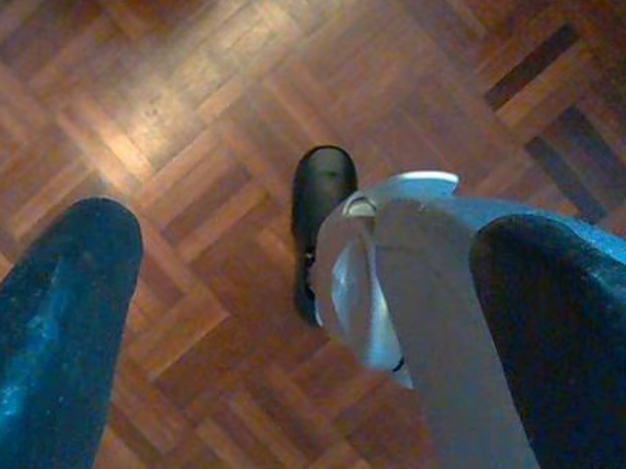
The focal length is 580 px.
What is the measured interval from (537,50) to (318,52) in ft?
0.801

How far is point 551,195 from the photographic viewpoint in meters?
0.661

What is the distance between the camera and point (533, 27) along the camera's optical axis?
24.98 inches

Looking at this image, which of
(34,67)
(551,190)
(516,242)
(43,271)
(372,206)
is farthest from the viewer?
(551,190)

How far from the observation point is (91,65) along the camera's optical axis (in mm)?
596

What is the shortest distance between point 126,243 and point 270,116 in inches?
21.65

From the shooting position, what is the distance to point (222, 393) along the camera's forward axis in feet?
2.141

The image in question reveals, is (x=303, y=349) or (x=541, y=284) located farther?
(x=303, y=349)

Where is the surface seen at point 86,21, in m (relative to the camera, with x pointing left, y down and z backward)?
(0.249, -0.233, -0.589)

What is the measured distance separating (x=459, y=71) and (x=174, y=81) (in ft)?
1.038

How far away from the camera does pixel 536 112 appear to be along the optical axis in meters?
0.647

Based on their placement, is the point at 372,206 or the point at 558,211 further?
the point at 558,211

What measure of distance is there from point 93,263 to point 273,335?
0.588m

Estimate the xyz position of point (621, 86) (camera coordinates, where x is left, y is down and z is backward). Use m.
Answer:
(-0.343, -0.166, -0.652)

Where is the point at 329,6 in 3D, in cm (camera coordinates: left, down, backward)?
(-1.7, -25.0, -61.0)

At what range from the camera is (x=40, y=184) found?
0.606 m

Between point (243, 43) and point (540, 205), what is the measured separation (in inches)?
14.98

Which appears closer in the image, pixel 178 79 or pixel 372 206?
pixel 372 206

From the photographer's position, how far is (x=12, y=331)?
0.195 feet

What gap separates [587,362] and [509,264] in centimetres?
2.4

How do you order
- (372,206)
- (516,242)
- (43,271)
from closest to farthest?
1. (43,271)
2. (516,242)
3. (372,206)

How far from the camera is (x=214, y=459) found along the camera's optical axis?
2.167ft

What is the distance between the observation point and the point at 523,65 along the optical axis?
639 millimetres
